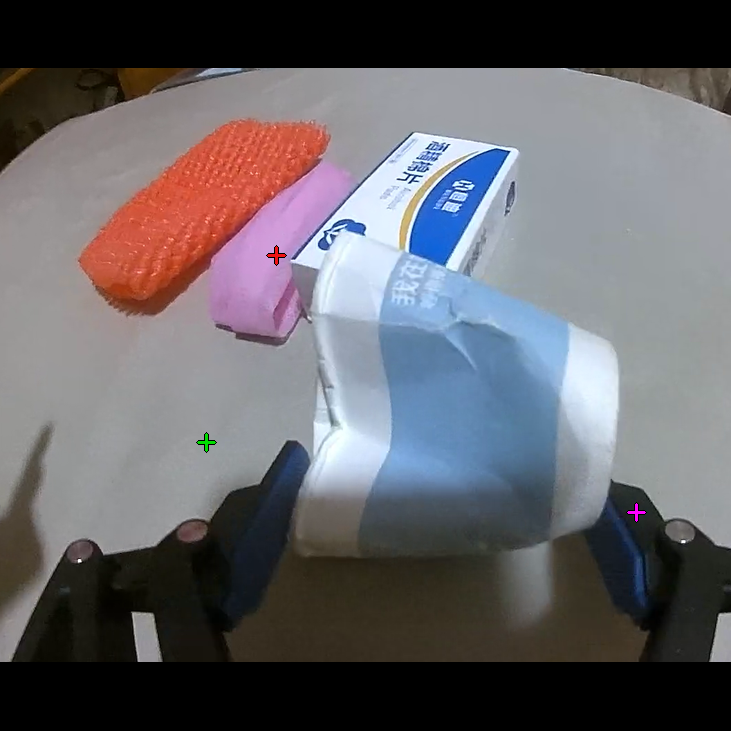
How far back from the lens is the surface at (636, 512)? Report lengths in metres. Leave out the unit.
0.07
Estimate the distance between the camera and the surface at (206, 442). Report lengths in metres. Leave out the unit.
0.14
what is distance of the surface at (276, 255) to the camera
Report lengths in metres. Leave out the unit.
0.16
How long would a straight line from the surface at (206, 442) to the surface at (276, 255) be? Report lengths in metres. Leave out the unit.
0.07
